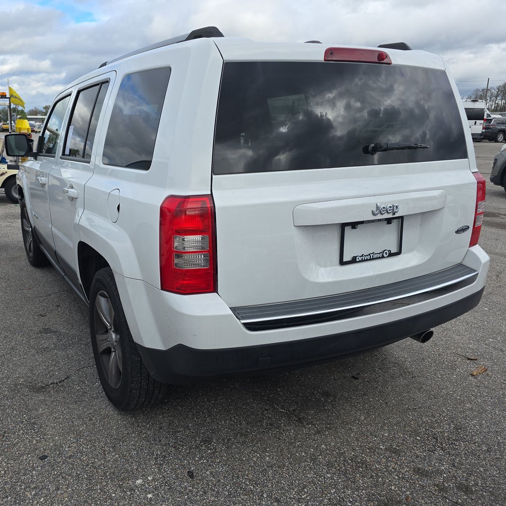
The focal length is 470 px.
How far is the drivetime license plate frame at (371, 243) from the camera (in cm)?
173.8
